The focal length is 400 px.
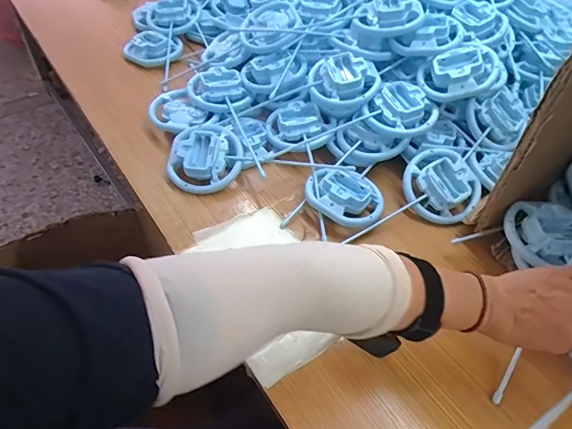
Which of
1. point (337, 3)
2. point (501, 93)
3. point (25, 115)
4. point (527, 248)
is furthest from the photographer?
point (25, 115)

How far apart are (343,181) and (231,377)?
14.94 inches

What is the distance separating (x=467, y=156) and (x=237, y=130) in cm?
34.4

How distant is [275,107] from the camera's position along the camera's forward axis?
0.655 m

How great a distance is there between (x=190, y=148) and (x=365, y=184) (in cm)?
24.9

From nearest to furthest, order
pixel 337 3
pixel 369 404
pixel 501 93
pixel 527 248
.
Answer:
pixel 369 404 → pixel 527 248 → pixel 501 93 → pixel 337 3

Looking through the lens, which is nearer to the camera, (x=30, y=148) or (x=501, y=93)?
(x=501, y=93)

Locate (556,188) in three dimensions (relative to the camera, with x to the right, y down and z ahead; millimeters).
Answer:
(369, -36, 552)

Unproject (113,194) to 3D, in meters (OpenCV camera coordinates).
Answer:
(-0.744, -0.086, 1.751)

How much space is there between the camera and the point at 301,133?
599 mm

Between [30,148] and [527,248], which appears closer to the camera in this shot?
[527,248]

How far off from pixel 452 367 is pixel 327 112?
1.266ft

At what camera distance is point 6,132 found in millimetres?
2073

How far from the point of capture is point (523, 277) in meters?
0.379

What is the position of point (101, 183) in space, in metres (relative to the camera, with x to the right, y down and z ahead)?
(-0.813, -0.138, 1.783)

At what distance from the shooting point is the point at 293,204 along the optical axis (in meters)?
0.567

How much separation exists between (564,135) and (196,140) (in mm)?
448

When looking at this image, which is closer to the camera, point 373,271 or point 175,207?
point 373,271

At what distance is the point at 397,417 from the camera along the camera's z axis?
37.9 cm

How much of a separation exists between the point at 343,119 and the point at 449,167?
16.9 centimetres

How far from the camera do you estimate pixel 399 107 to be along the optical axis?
559mm

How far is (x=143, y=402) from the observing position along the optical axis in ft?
0.726

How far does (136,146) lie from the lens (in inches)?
23.63
